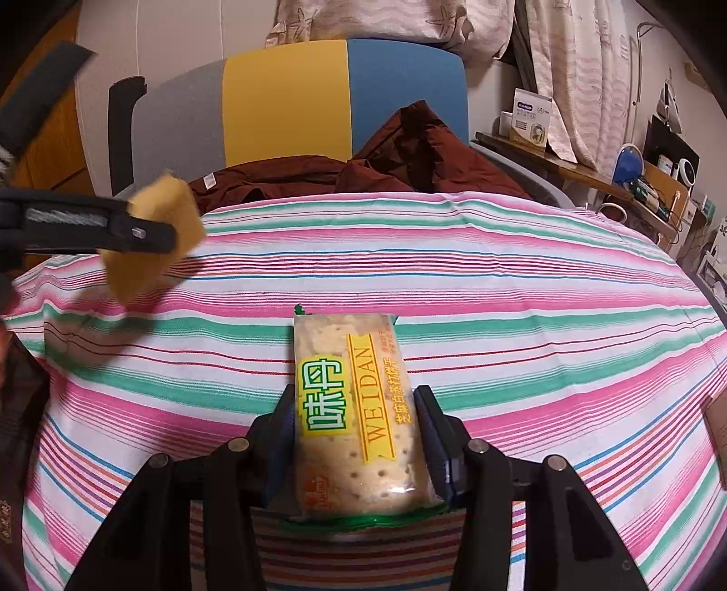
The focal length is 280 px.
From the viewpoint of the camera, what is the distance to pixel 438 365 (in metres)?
0.139

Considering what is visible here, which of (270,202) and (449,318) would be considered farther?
(270,202)

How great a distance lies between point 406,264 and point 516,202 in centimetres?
24.0

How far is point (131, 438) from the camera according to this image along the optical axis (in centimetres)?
9.7

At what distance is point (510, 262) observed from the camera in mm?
208

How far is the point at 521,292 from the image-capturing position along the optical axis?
7.13 inches

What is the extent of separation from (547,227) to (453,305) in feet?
0.713

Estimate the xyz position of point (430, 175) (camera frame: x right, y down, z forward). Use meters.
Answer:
(0.173, -0.332, 0.576)

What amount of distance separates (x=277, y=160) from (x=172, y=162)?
1.201ft

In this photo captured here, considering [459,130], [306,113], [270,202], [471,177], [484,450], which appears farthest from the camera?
[459,130]

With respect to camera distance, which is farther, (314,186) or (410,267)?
(314,186)

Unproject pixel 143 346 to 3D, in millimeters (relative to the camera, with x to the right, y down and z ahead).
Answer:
(-137, 18, 140)

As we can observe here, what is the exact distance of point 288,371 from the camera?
0.441 feet

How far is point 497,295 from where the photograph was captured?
0.585 feet

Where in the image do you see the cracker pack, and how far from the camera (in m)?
[350,409], 0.102 m

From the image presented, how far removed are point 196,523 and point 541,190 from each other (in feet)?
2.316

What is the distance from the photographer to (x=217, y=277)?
0.190 meters

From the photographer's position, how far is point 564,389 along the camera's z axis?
4.81 inches
